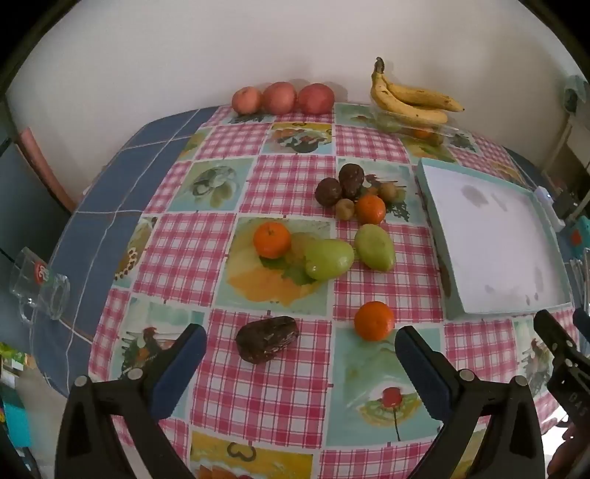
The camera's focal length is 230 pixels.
1. What's the camera depth reading for the dark wrinkled fruit seen at (259,340)?
[1] 66.7cm [2] 17.3cm [3] 33.9cm
2
2. So how far is the green fruit seen at (373,245) from the tangerine seen at (369,208)?
[1] 5.1cm [2] 2.4cm
1
3. Give me a length estimate for the green fruit seen at (373,245).
[1] 5.0cm [2] 22.2cm [3] 10.6cm
1
4. Hey, which is nearer the camera, the green fruit seen at (373,245) or the orange seen at (373,318)?
[1] the orange [2] the green fruit
1
5. What depth does the camera see the tangerine seen at (369,208) at?
[1] 40.3cm [2] 23.7cm
2
